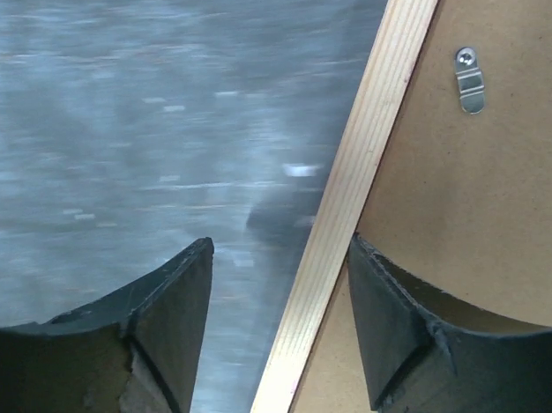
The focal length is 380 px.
[request] Project the fingertip-to-metal clip vector onto the approach axis: how long is it, in cm?
[reply] 4.2 centimeters
[request] Measure the sideways offset of the metal clip from the jaws. Give it in cm.
[reply] right by 7.1 centimeters
